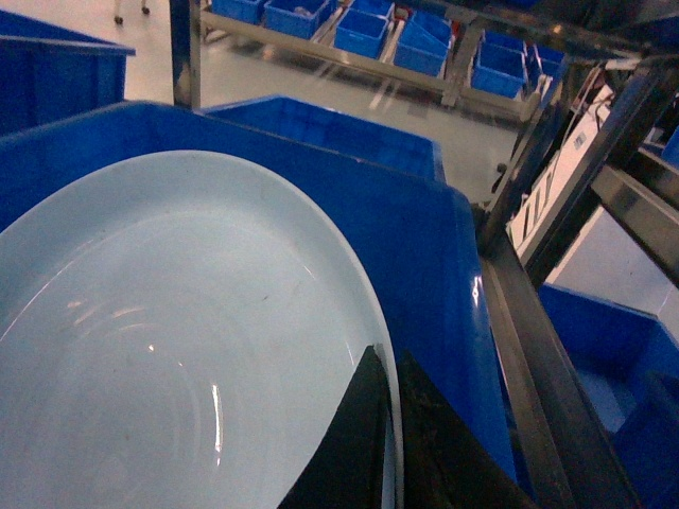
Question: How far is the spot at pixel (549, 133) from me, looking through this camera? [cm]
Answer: about 75.0 cm

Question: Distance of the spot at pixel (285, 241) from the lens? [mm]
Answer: about 121 mm

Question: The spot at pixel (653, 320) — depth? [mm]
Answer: about 1054 mm

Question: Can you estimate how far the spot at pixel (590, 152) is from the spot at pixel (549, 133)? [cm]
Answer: about 7.8 cm

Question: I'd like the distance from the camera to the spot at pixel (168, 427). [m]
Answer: about 0.117 m

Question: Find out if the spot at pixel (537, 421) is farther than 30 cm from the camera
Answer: yes

